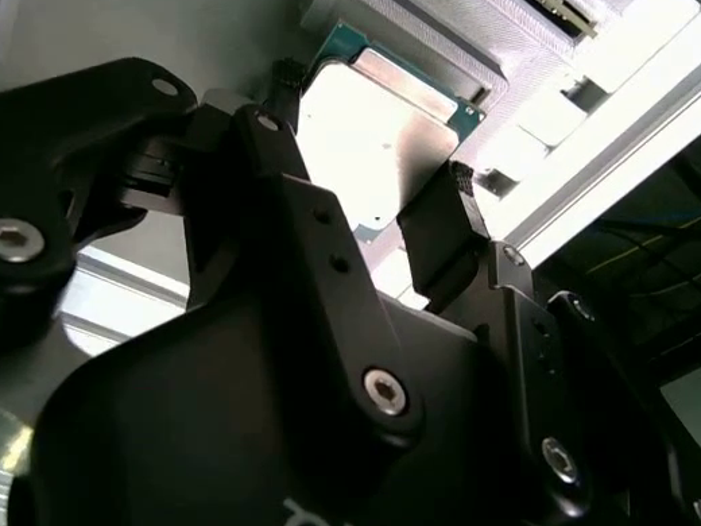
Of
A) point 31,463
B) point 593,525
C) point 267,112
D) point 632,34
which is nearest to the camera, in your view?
point 31,463

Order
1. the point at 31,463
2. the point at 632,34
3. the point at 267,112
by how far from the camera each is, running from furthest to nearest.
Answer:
1. the point at 632,34
2. the point at 267,112
3. the point at 31,463

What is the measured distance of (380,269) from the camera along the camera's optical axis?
222mm

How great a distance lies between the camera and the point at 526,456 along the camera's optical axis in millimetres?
79

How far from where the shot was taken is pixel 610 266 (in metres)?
1.37

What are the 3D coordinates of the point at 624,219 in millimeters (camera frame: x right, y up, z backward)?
(622, 100, -1238)

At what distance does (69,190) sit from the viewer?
83 millimetres

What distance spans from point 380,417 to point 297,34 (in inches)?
4.76

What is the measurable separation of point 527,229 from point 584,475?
140 millimetres

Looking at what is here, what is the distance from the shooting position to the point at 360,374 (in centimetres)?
6.9

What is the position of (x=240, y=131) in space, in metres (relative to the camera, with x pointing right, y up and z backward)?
(-0.023, 0.028, -0.112)

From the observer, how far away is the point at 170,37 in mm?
149

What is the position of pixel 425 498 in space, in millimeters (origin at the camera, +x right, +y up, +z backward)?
(10, -32, -72)

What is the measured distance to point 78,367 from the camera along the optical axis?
0.07 m

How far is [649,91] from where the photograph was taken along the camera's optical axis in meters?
0.17

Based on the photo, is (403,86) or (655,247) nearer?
(403,86)

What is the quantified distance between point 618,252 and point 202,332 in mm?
1429

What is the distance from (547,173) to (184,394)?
0.16 m

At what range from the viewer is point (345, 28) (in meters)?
0.14

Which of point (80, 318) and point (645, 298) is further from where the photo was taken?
point (645, 298)

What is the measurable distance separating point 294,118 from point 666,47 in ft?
0.38

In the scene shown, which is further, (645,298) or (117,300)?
(645,298)

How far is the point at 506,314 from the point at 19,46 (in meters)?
0.15
